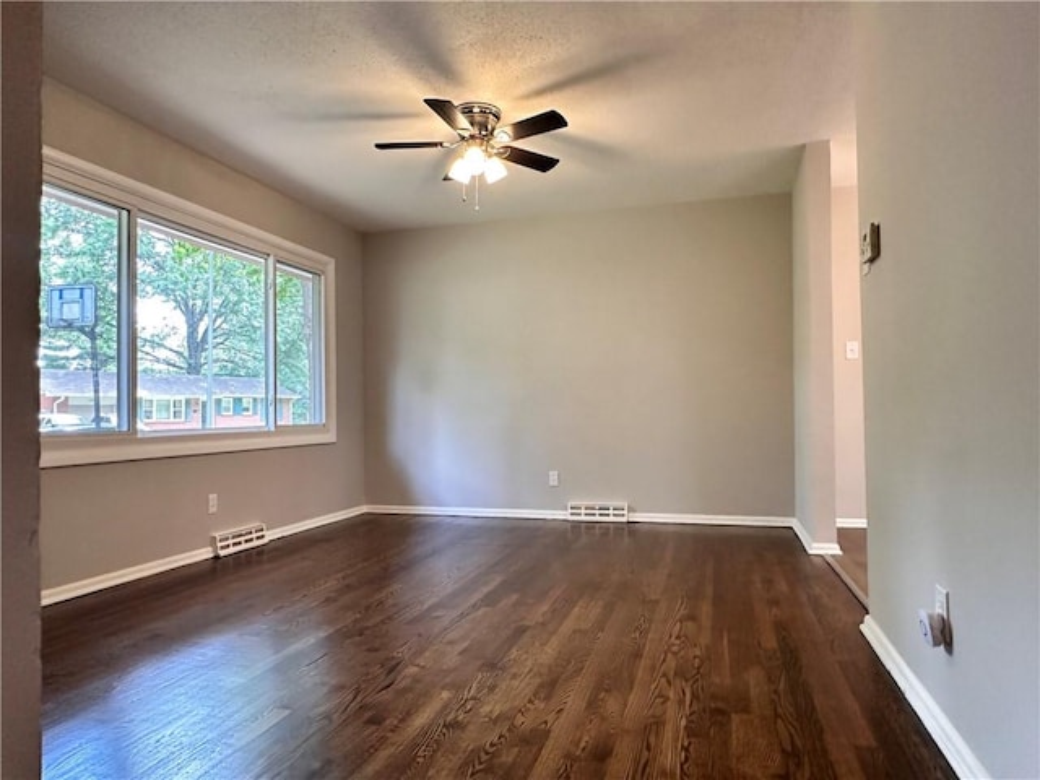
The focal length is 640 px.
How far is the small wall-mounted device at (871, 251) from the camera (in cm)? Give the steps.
Opposite edges: (869, 222), (869, 272)
Physical size: about 17.8 cm
Size in pixels = 272 - 222 = 50 px
Distance from the camera = focal length * physical size / size in pixels = 640 * 17.8 / 50 = 227.8 cm
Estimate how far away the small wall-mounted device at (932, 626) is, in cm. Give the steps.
Opposite edges: (932, 610), (932, 647)
Physical size: about 9.7 cm
Size in pixels = 647 - 610 = 37 px
Distance from the camera = focal length * physical size / size in pixels = 640 * 9.7 / 37 = 167.8 cm
